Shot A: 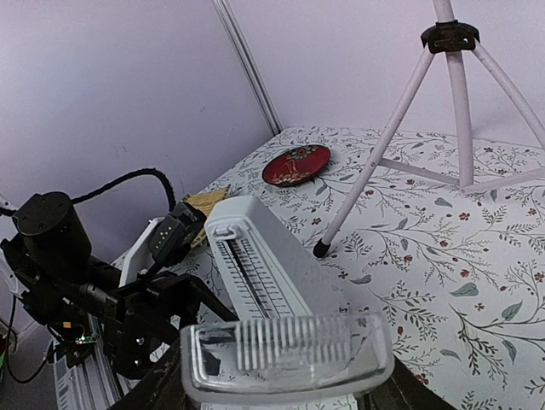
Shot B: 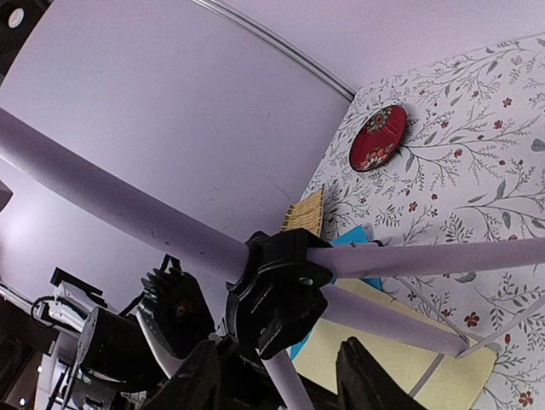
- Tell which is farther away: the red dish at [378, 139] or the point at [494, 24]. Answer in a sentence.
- Of the red dish at [378, 139] and the point at [494, 24], the one farther from the camera is the red dish at [378, 139].
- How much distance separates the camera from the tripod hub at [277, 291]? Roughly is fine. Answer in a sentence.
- Seen from the camera, the tripod hub at [277, 291] lies at a depth of 113 mm.
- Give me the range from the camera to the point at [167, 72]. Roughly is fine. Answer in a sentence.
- The estimated depth of the point at [167, 72] from the camera is 679 mm.
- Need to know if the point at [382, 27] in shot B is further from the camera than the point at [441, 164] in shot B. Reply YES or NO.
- YES
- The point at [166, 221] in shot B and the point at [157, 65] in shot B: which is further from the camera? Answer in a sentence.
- Comparing the point at [166, 221] in shot B with the point at [157, 65] in shot B, the object at greater depth is the point at [157, 65] in shot B.
